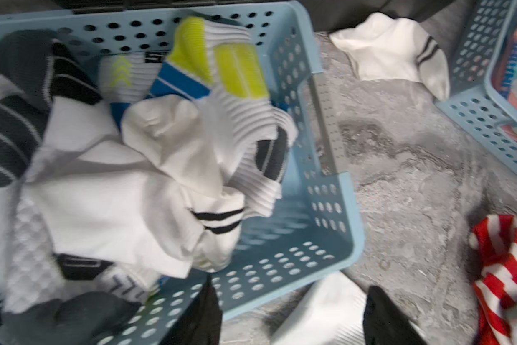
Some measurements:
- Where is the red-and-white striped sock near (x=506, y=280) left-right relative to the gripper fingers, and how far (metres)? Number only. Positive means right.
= 0.239
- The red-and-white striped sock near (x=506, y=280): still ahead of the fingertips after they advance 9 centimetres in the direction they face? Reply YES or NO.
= YES
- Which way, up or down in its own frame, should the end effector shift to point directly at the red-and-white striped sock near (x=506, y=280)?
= down
